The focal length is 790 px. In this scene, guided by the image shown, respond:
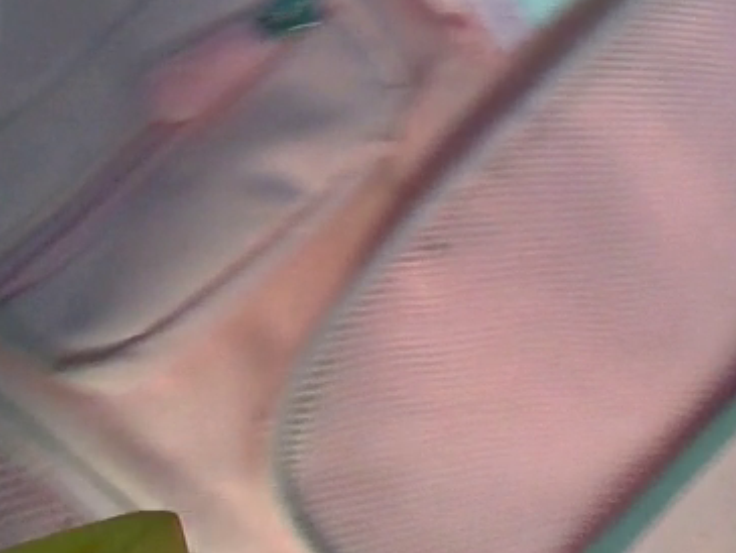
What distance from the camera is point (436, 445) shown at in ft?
0.63

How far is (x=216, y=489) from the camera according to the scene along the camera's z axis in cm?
18.4

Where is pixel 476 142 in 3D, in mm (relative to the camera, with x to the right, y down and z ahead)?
(28, -34, 197)

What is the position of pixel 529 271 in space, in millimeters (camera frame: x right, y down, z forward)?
(42, -1, 200)

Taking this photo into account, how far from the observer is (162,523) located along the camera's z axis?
0.297ft

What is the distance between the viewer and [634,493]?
8.03 inches

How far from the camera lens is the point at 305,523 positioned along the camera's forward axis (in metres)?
0.18

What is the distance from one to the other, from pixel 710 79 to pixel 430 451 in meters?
0.12

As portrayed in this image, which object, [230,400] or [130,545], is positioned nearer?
[130,545]

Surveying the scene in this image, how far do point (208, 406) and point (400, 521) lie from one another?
0.174 ft

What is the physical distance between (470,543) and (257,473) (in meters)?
0.06

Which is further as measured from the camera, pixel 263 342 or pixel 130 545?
pixel 263 342

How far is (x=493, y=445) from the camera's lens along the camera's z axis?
19.8 centimetres

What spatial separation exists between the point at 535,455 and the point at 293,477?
64 millimetres

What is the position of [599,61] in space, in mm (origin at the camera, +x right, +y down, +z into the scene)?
(60, -56, 198)

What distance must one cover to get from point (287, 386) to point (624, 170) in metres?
0.10

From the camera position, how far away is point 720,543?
20.3cm

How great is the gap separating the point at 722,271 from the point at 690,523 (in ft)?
0.23

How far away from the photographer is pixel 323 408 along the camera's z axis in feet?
0.60

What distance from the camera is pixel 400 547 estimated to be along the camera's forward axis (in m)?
0.19
